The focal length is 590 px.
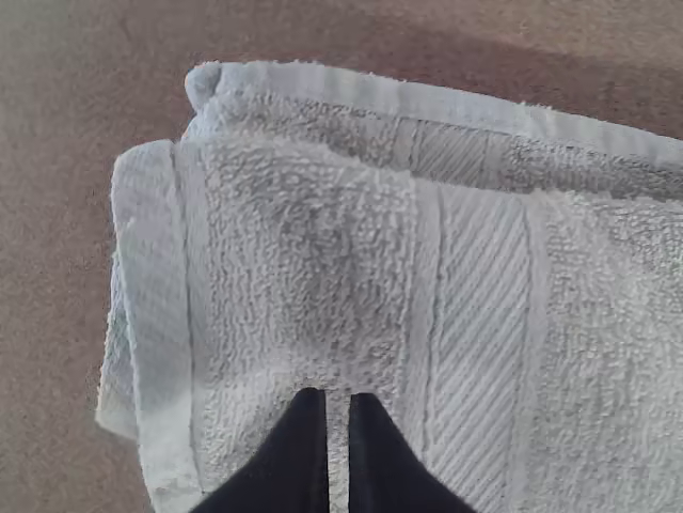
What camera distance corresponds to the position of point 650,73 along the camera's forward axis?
16.4 cm

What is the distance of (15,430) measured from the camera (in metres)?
0.200

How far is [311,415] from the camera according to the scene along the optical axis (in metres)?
0.082

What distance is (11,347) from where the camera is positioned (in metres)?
0.204

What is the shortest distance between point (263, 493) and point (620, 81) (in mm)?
170

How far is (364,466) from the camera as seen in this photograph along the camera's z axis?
65mm

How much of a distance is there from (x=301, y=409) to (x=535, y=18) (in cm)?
15.8

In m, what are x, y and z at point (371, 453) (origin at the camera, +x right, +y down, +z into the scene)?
(0.003, 0.022, 0.067)

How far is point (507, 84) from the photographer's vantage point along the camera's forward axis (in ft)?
0.574

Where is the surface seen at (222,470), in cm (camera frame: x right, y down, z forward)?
(-3.2, 5.0, 13.6)

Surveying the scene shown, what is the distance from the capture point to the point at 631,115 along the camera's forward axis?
16.3 cm

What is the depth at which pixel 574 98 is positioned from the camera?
0.554 feet

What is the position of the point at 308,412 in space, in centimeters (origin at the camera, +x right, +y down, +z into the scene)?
(-0.6, 2.1, 8.3)

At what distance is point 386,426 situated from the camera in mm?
78
